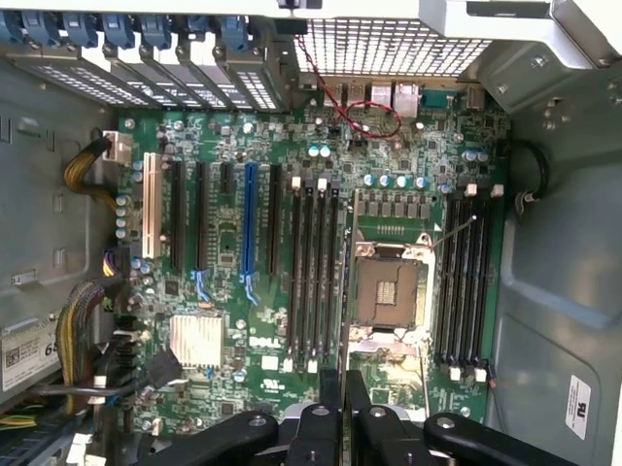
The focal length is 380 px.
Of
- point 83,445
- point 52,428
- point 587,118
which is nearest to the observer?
point 587,118

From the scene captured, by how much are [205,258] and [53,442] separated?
0.582 feet

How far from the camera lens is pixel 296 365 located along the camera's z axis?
0.318m

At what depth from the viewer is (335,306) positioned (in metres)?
0.324

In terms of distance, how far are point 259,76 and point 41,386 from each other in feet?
0.820

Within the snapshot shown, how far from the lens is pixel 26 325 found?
0.794ft

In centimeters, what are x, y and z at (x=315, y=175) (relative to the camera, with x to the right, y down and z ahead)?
(0.4, -5.2, 31.6)

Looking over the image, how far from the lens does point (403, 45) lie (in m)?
0.218

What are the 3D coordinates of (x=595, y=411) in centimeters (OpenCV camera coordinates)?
(14.8, 9.0, 19.7)

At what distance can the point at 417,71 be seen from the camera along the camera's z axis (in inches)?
10.28

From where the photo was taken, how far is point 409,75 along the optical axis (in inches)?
10.56

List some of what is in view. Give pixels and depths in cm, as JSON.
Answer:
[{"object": "processor socket", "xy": [389, 291], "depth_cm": 32.0}]

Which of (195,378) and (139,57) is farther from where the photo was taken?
(195,378)

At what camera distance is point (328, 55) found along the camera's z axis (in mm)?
241

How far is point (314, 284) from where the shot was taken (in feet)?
1.054

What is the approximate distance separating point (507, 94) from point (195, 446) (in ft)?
0.829

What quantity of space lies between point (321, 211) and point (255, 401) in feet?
0.581

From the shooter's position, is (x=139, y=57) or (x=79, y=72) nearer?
(x=139, y=57)
